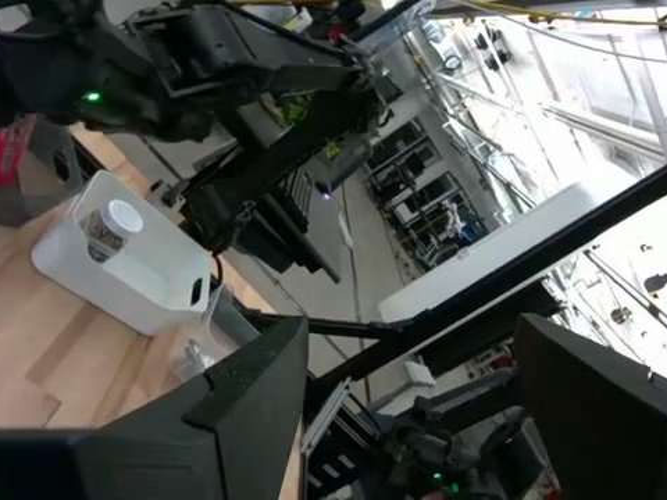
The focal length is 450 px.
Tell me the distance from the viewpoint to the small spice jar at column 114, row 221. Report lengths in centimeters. Approx. 48.7cm
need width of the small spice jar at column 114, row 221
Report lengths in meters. Approx. 0.064m
